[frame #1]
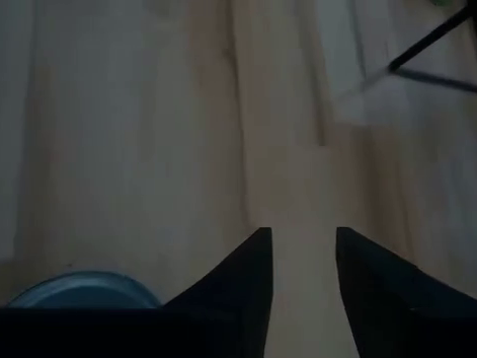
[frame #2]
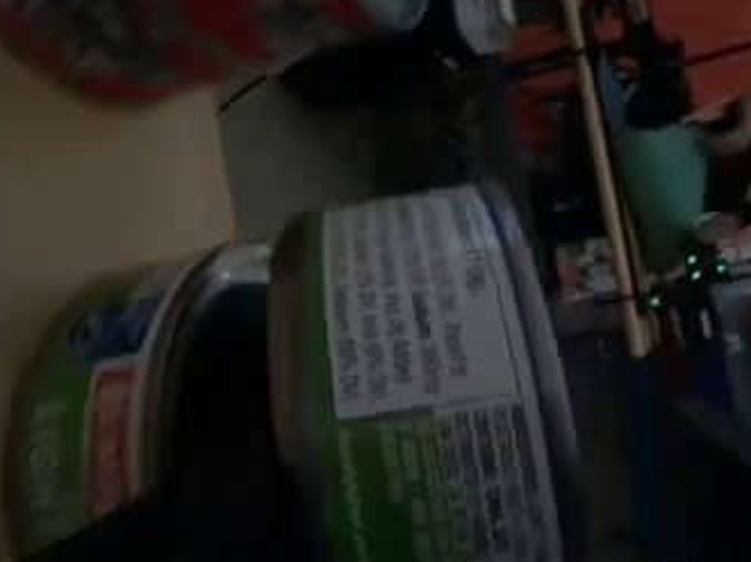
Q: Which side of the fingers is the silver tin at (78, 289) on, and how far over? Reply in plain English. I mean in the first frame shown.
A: Maybe 104 mm left.
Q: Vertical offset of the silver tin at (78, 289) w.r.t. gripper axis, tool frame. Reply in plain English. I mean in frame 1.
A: Should be 46 mm down.
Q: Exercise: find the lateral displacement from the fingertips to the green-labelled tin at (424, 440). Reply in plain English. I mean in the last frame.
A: Just about 10 mm left.
